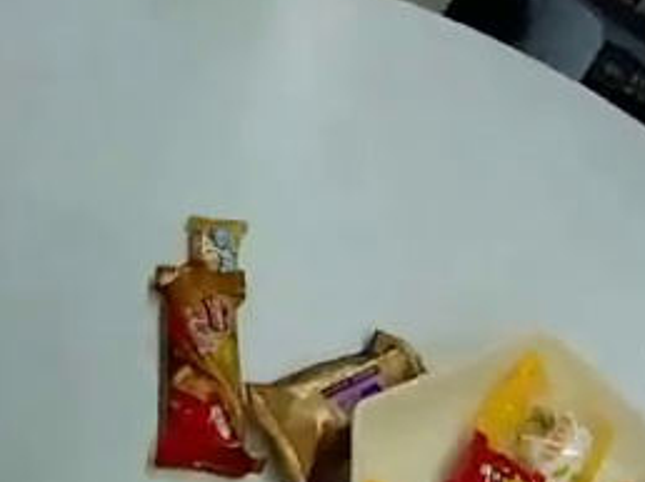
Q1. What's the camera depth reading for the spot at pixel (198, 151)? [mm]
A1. 280 millimetres

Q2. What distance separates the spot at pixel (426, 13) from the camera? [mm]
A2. 597 millimetres

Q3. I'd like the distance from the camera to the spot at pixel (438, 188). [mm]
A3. 335 millimetres

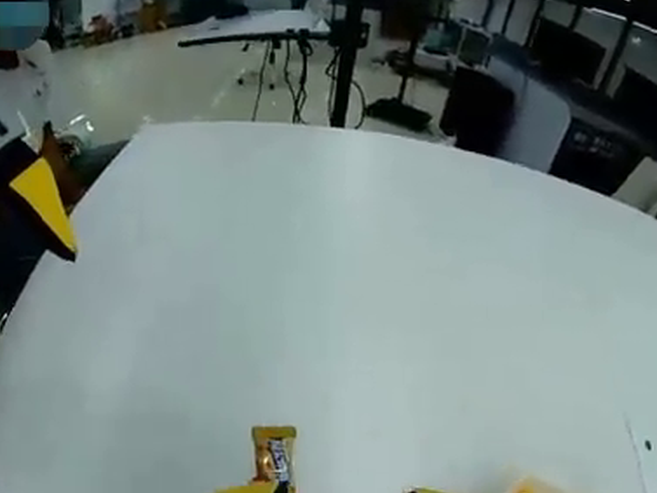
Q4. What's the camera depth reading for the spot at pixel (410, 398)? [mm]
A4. 232 millimetres

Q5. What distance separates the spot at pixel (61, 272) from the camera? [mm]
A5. 284 millimetres

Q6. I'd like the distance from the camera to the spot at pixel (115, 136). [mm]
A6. 2171 millimetres

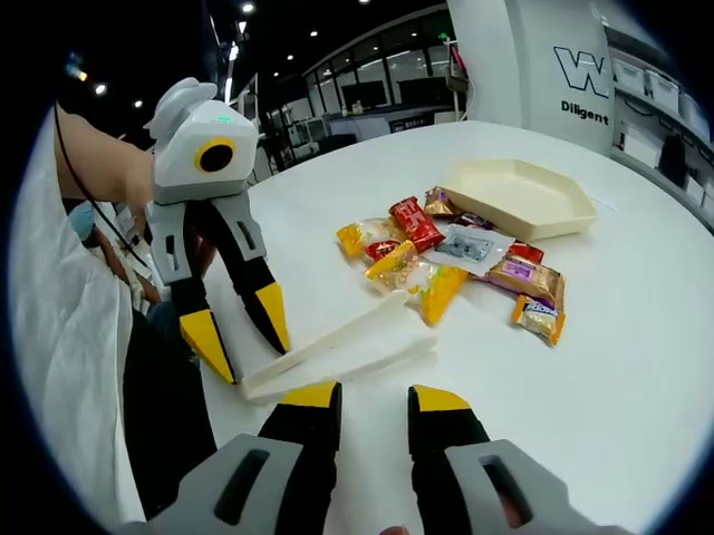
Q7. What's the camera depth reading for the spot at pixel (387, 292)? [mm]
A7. 190 millimetres

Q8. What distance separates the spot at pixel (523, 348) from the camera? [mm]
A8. 132 millimetres

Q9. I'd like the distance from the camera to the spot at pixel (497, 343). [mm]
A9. 141 millimetres

